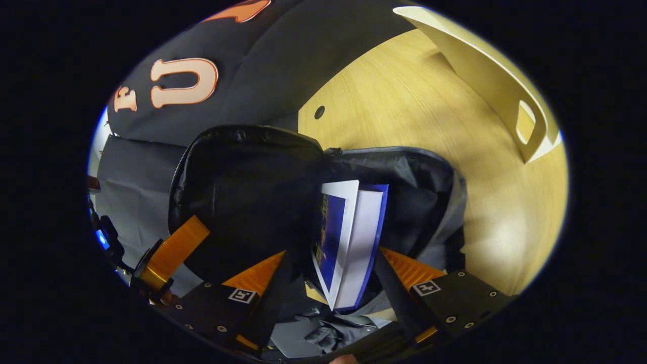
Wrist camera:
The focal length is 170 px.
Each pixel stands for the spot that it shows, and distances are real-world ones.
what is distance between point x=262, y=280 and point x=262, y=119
roughly 28.8 inches
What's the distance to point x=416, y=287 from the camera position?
I'd say 2.6 inches.
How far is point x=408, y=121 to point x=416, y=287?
Roughly 11.4 inches in a straight line.
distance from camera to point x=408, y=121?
Depth: 9.8 inches.
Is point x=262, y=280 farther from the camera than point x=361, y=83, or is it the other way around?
It would be point x=361, y=83.
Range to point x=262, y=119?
25.1 inches from the camera.
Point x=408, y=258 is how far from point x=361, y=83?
Straight line: 18.4 inches.
